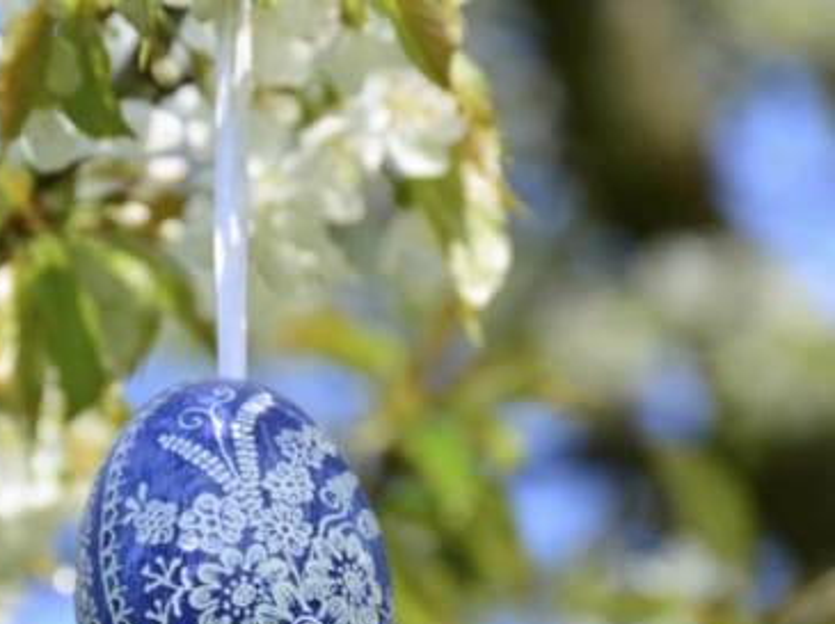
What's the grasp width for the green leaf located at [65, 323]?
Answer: 1.2 centimetres
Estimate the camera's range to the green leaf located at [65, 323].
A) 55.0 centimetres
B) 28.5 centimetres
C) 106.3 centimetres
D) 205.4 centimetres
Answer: A
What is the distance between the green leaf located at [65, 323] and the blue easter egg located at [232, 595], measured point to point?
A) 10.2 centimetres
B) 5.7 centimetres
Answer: A
